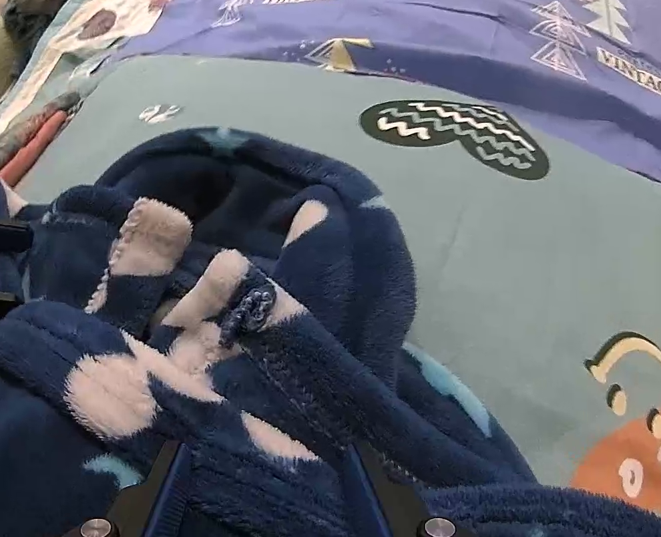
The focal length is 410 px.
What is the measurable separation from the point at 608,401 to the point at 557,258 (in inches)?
3.53

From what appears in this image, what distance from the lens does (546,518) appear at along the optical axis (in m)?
0.090

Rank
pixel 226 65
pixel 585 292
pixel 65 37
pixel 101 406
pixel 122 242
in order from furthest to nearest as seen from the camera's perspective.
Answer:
pixel 65 37
pixel 226 65
pixel 585 292
pixel 122 242
pixel 101 406

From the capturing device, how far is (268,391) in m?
0.124

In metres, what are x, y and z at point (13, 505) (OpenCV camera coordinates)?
(-0.093, 0.067, 0.079)

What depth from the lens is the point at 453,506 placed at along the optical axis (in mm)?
96

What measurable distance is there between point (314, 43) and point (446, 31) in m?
0.199

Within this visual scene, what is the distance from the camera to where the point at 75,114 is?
0.494 m

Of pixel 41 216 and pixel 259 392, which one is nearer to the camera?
pixel 259 392

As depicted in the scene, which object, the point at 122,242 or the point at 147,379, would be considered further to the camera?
the point at 122,242

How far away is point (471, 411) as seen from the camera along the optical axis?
0.131 metres

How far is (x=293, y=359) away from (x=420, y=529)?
0.068m

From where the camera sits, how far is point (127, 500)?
7.2 cm

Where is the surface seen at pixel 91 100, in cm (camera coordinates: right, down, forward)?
(-33.6, -26.8, 50.2)

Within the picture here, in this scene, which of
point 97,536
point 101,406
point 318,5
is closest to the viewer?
point 97,536

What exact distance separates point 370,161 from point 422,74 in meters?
0.334

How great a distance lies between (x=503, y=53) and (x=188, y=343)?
59.6 cm

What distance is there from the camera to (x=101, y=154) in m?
0.311

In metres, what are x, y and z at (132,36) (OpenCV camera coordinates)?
(-0.427, -0.572, 0.778)

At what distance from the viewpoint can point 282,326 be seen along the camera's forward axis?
0.425ft

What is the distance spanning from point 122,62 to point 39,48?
0.458 meters

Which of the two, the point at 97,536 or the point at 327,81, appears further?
the point at 327,81

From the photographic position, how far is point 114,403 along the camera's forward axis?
107mm
